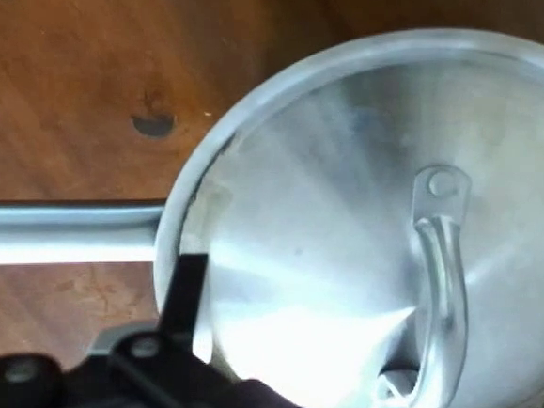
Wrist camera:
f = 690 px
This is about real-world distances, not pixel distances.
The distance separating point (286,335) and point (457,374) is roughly 75 mm.
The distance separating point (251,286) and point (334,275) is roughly 33 mm.
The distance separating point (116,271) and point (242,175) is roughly 144 mm.
